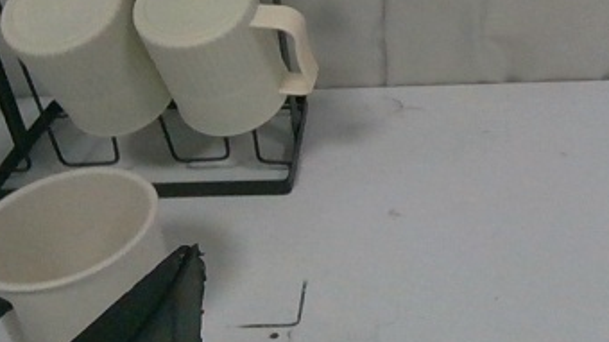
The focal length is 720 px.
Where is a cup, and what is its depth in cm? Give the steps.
Pixel: (205, 27)
Opposite edges: (161, 74), (290, 7)
Size in the image = sqrt((290 - 161)^2 + (74 - 7)^2) = 145 px
Real size ≈ 9.0 cm
Depth = focal length * real size / size in the image = 720 * 9.0 / 145 = 44.7 cm
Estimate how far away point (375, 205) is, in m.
0.51
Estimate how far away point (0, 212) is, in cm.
37.3
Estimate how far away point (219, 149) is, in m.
0.55
